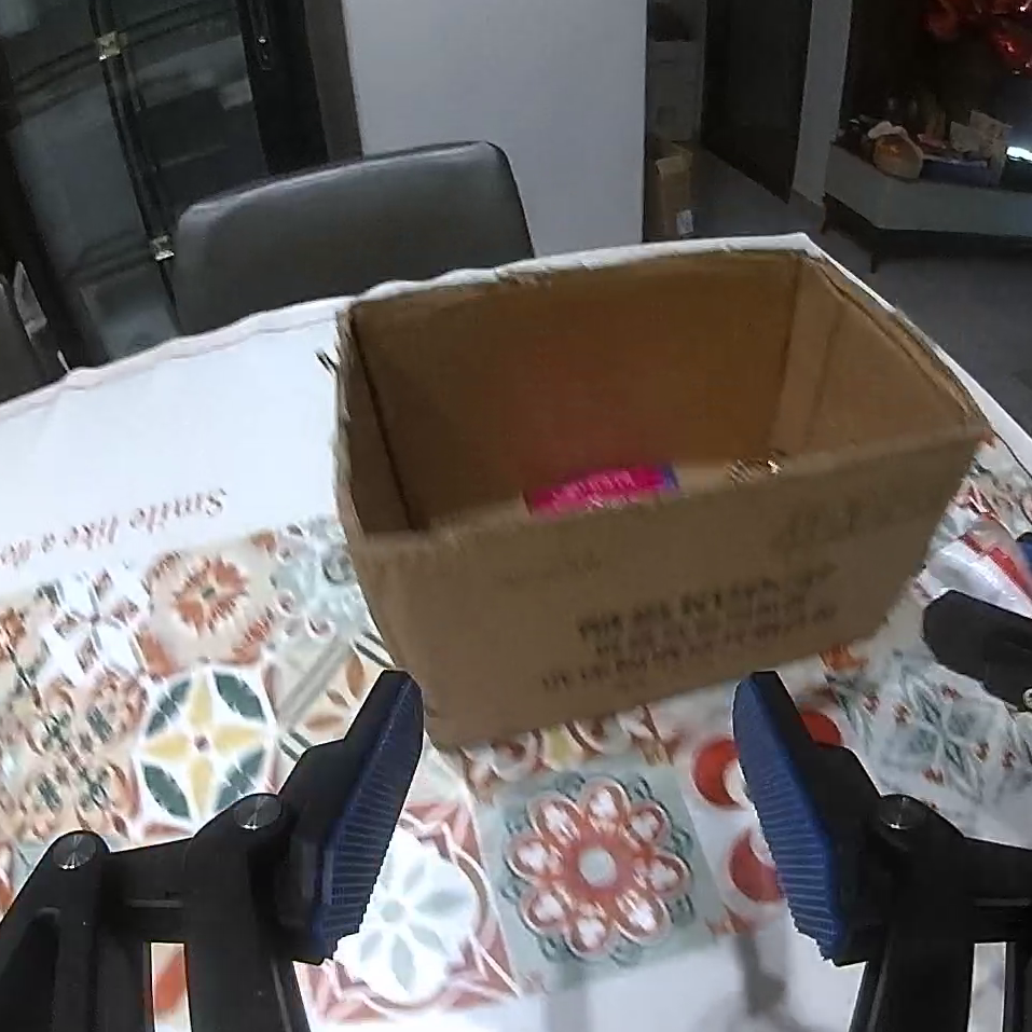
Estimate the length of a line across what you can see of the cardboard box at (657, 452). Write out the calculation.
Physical size ≈ 19.6 cm
Edge pixels: (622, 262), (701, 684)
Apparent size = √((701 − 622)² + (684 − 262)²) = 429 px
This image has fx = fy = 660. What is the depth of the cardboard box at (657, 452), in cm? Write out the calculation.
Distance = focal length × physical size / apparent size = 660 × 19.6 / 429 = 30.2 cm
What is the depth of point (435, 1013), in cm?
20.9
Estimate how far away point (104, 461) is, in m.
0.439
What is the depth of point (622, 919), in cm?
23.8
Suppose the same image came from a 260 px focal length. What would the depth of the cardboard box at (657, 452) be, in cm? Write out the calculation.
Distance = focal length × physical size / apparent size = 260 × 19.6 / 429 = 11.9 cm
